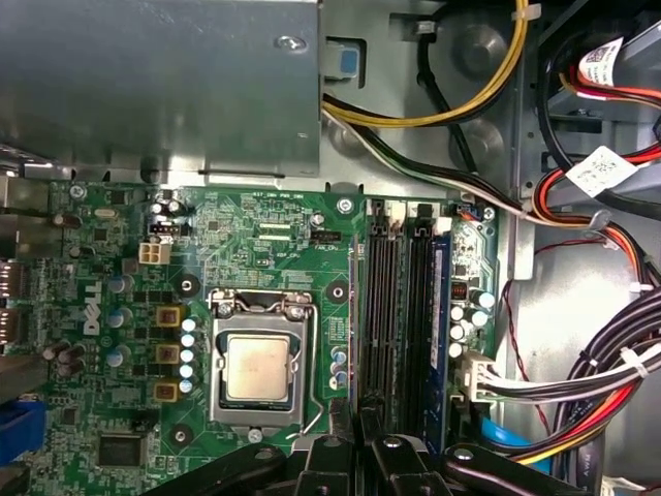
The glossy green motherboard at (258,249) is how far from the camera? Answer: 20.5 cm.
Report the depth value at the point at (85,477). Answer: 20.1 cm.
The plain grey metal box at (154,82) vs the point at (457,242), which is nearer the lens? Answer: The plain grey metal box at (154,82).
